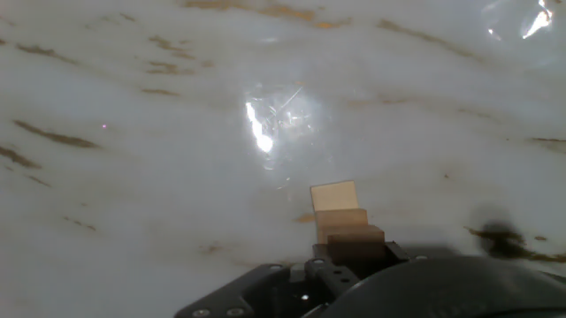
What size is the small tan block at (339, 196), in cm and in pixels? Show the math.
True span ≈ 3.2 cm
Opposite edges: (312, 200), (356, 194)
Span in pixels = √((356 - 312)² + (200 - 194)²) = 44 px
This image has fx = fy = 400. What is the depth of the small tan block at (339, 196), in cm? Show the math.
Distance = focal length · true span / span in pixels = 400 · 3.2 / 44 = 29.1 cm
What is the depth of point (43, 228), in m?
0.301
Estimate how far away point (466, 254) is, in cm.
29.1
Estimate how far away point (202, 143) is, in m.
0.300
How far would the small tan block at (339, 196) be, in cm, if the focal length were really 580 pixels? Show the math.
Distance = focal length · true span / span in pixels = 580 · 3.2 / 44 = 42.2 cm
